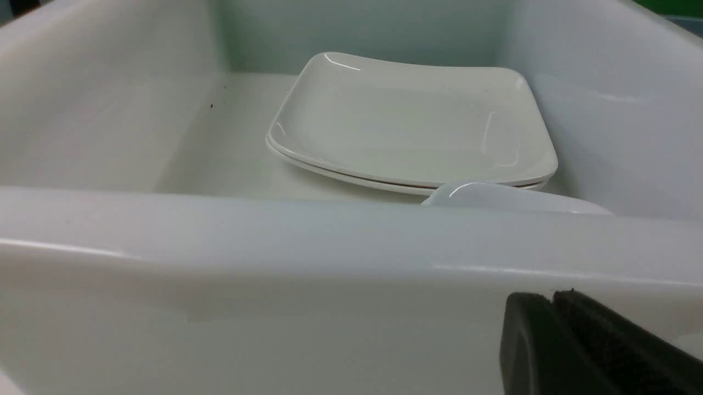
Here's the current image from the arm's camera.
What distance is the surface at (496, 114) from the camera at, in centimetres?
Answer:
48.2 cm
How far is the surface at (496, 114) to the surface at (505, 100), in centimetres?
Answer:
2.7 cm
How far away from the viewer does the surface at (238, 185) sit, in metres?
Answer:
0.410 m
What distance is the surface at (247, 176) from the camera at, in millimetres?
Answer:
422 mm
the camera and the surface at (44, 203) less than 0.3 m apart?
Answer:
yes
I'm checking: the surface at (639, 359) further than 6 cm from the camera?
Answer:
yes
